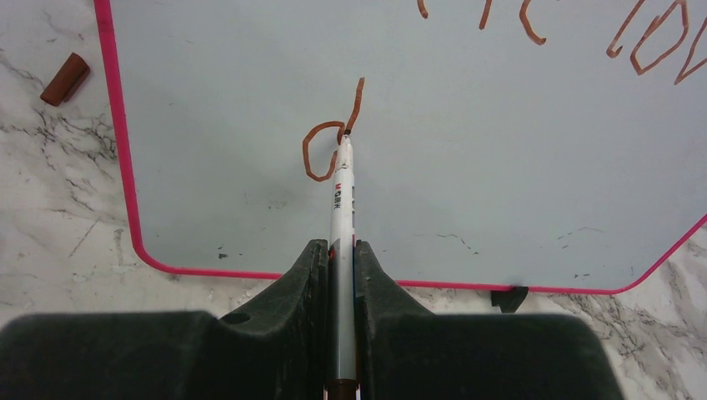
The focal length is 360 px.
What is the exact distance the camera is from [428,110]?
19.4 centimetres

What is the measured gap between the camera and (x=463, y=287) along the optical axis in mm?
301

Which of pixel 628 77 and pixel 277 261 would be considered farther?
pixel 277 261

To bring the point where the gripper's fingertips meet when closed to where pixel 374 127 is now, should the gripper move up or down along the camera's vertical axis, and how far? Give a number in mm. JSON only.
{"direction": "up", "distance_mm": 60}

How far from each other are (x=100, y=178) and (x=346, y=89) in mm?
204

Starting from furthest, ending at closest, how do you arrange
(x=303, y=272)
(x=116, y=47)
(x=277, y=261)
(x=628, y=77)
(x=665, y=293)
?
(x=665, y=293) → (x=277, y=261) → (x=628, y=77) → (x=116, y=47) → (x=303, y=272)

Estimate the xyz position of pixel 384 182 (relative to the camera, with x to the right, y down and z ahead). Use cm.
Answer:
(1.8, -1.3, 22.2)

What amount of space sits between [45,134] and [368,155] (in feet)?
0.785

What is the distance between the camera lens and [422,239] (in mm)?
259

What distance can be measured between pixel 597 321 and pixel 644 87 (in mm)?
254

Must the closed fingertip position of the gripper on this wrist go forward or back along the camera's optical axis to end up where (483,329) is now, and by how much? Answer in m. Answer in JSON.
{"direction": "back", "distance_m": 0.115}

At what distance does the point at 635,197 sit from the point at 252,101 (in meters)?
0.270

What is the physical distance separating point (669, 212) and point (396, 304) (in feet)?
0.974

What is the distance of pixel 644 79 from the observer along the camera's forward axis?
0.198 metres

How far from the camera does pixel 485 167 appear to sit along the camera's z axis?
8.86 inches

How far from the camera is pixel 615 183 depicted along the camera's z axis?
0.810ft

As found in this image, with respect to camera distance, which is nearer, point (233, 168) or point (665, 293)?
point (233, 168)

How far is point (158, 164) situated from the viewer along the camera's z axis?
195 millimetres

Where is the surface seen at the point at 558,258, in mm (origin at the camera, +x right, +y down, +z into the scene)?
(164, 45, 291)

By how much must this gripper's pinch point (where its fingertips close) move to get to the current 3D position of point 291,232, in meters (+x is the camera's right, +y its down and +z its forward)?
(-0.038, 0.001, 0.090)

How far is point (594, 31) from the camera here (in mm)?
175

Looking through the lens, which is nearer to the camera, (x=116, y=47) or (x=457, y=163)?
(x=116, y=47)

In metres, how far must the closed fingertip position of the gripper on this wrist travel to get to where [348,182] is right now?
0.032

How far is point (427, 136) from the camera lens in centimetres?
20.5

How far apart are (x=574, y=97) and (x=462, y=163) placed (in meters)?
0.071

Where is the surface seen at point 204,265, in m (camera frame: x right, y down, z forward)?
(-0.103, 0.042, 0.245)

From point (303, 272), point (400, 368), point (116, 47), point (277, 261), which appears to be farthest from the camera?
point (277, 261)
